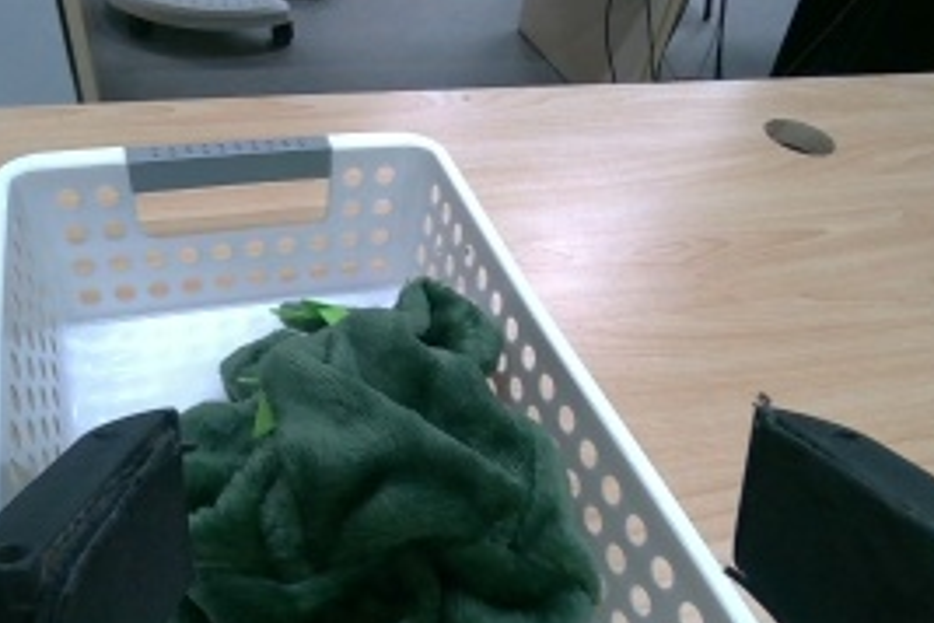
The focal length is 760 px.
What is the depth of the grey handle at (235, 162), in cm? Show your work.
Actual size ~ 7.7 cm
Edges: (131, 170), (330, 156)
Apparent size = sqrt((330 - 131)**2 + (170 - 156)**2) = 199 px
Depth = focal length * actual size / apparent size = 760 * 7.7 / 199 = 29.4 cm
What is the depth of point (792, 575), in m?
0.089
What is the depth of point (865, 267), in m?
0.423
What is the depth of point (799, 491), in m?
0.086
